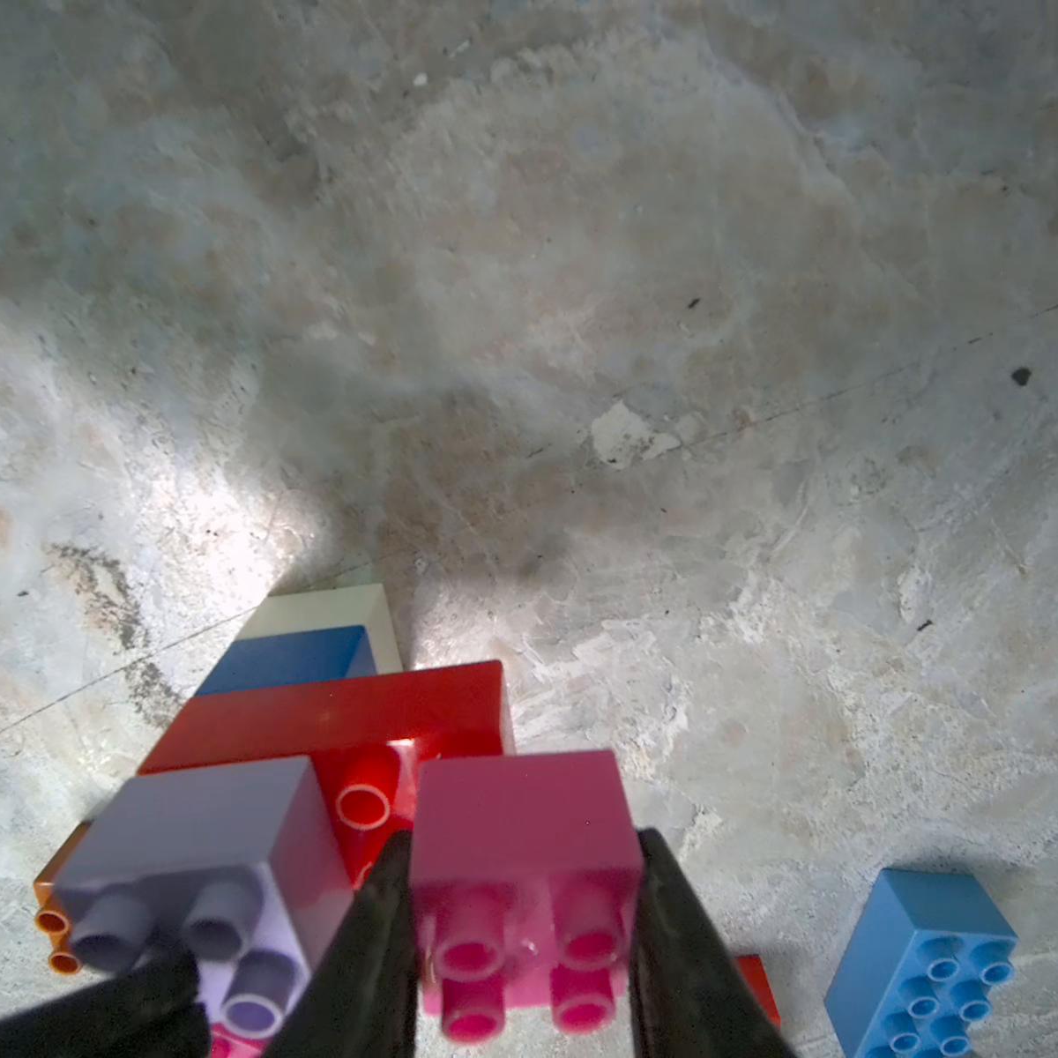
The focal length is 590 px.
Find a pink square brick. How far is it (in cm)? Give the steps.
Position in the image: (525, 846)
Edge pixels: (413, 904), (637, 888)
Apparent size = √((637 - 413)² + (904 - 888)²) = 225 px
Physical size ≈ 2.9 cm
Distance = focal length · physical size / apparent size = 590 · 2.9 / 225 = 7.6 cm
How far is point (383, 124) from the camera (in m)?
0.114
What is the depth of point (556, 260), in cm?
12.4
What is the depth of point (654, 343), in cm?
13.0
